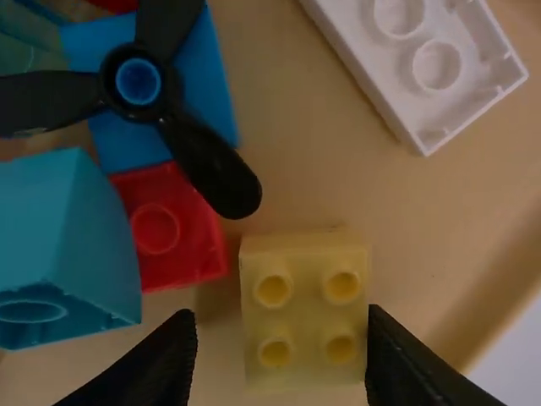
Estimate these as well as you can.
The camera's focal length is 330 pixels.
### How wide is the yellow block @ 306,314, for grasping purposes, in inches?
Somewhere near 1.3 in.

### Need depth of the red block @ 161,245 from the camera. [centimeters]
It's 8.7 cm away.

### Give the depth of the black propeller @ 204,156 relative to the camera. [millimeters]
Approximately 70 mm.

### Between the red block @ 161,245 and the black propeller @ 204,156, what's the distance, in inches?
roughly 1.2 in

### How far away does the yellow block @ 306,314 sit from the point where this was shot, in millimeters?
83 mm, roughly.

